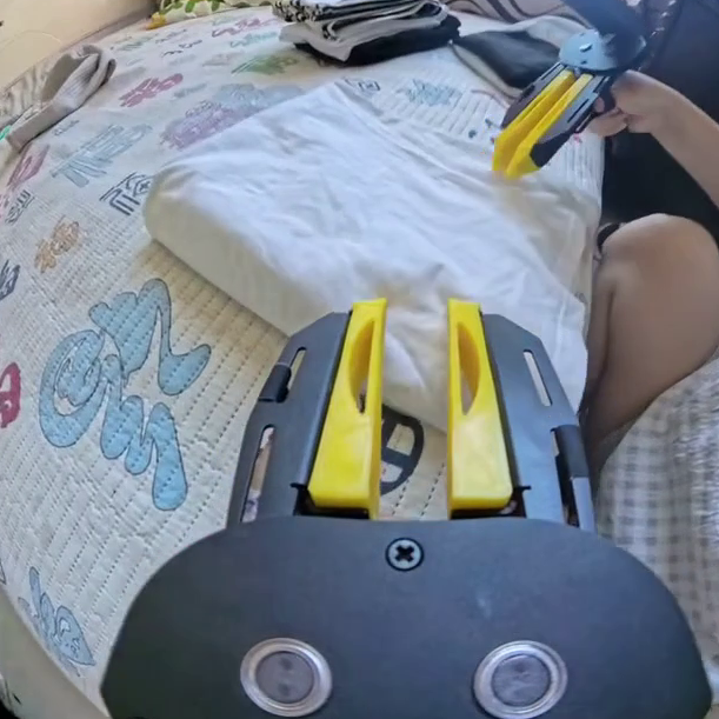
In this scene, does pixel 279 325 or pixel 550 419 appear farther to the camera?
pixel 279 325

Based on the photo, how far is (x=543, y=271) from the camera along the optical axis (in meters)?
0.222

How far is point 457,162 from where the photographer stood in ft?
0.906

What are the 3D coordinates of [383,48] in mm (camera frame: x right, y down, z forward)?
(17, -499, 382)

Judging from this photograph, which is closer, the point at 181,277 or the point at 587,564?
the point at 587,564

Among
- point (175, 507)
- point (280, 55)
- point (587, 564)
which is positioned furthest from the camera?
point (280, 55)

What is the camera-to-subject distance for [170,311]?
0.228m

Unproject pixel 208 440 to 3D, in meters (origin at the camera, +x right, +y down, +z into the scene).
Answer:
(-0.092, 0.052, 0.194)

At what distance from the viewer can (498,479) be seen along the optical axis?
6.5 cm

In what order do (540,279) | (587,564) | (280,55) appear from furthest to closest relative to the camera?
(280,55), (540,279), (587,564)

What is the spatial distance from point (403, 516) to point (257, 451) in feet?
0.382

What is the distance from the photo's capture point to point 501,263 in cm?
22.1

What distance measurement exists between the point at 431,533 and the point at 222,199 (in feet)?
0.796

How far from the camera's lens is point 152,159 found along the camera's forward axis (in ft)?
0.982

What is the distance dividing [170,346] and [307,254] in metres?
0.119

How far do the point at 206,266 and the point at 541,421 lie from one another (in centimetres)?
23.7

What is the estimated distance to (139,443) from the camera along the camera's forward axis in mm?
193

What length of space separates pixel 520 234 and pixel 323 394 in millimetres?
235

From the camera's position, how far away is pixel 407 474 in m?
0.174

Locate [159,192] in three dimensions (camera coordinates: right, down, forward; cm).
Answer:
(-17.0, -12.5, 22.4)

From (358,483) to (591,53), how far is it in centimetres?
34.1

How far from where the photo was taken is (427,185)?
0.259 metres

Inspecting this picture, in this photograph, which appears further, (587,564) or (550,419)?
(550,419)
